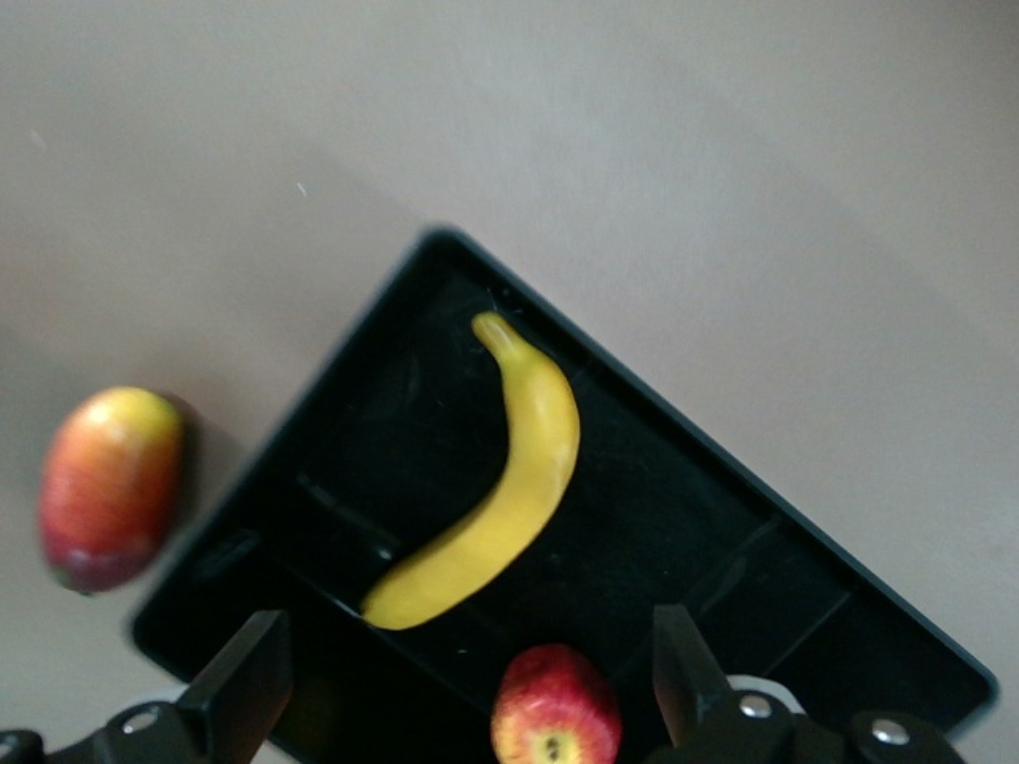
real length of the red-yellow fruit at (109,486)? About 11.6 centimetres.
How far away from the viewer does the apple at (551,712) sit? About 31.9 centimetres.
